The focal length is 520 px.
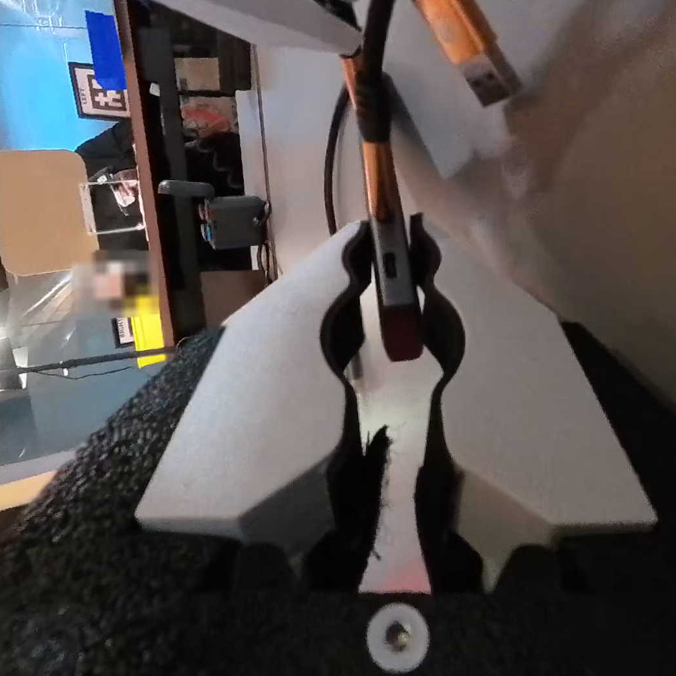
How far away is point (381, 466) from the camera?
0.840 feet

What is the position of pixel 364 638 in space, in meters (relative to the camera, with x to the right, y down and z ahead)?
(0.003, 0.028, 0.054)

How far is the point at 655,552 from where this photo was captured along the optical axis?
0.199ft

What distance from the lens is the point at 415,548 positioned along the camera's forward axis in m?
0.225

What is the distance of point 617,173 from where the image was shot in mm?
90

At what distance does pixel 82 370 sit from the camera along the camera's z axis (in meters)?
3.802

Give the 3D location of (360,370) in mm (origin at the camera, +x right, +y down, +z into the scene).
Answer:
(15, 14, 274)

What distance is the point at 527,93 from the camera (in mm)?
109

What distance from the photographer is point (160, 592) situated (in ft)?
0.207

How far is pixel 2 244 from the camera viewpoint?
4.966 ft

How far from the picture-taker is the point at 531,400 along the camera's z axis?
0.258 feet

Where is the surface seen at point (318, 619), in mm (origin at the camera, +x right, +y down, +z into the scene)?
(-1, 27, 55)
